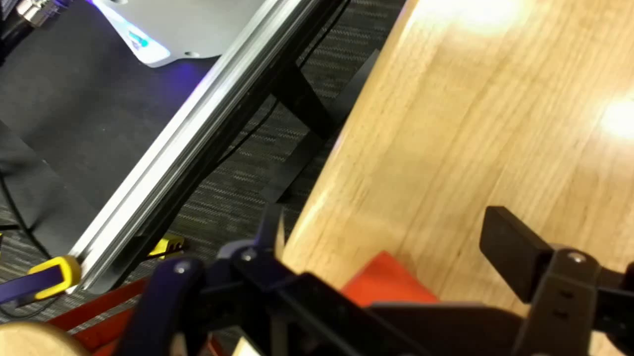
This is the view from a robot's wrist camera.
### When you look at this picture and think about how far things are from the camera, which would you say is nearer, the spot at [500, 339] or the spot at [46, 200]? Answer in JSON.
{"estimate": "spot at [500, 339]"}

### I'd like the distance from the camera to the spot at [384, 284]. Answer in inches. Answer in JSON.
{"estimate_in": 5.6}

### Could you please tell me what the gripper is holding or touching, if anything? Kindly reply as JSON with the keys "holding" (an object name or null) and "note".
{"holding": null, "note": "Nothing can be seen held between the gripper's fingers, though part of the view is blocked by the gripper itself."}

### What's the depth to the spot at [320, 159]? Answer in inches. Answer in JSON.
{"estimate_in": 49.0}

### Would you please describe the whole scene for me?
A black gripper reaches over a light wooden tabletop, with a bright red-orange item partly hidden behind it. To the left is a dark surface with a silver metal rail along its edge, and a white or silver piece of equipment sits at the top. Grey carpet, dark supports and a black cable can be seen in the gap between the two surfaces.

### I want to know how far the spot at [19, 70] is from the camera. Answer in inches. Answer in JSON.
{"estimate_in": 14.7}

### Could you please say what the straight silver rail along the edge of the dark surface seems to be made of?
It seems to be made of metal, probably aluminium.

